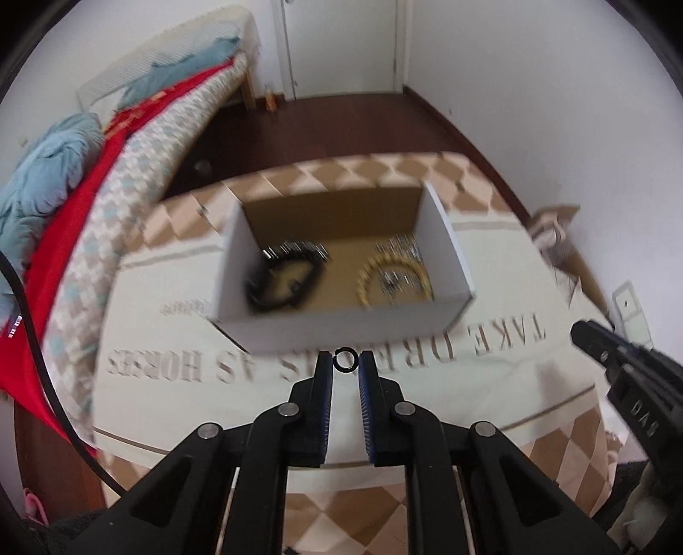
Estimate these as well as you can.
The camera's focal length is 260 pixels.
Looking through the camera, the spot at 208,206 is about 32.0 cm away.
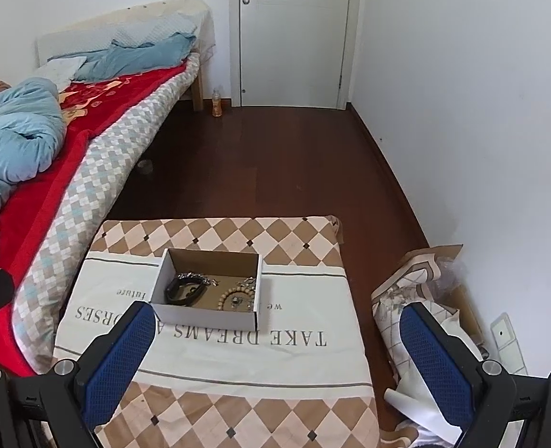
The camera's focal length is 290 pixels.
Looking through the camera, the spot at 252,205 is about 141.0 cm away.
